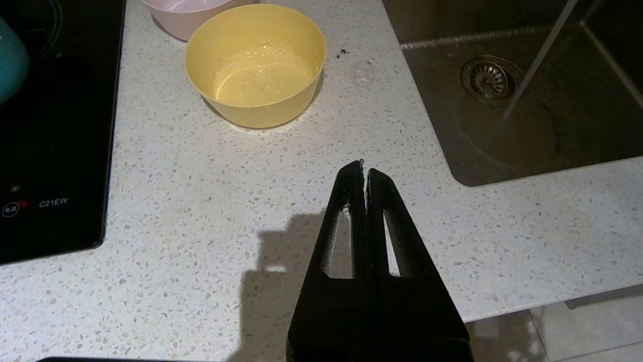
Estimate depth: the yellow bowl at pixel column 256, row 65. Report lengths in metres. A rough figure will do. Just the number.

0.34

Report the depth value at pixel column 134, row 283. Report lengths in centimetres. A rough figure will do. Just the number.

26

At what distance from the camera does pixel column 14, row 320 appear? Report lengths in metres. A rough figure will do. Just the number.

0.24

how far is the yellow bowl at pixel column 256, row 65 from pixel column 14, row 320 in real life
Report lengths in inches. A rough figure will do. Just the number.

11

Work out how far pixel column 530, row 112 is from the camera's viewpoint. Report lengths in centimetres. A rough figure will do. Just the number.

60

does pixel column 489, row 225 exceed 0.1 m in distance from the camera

yes

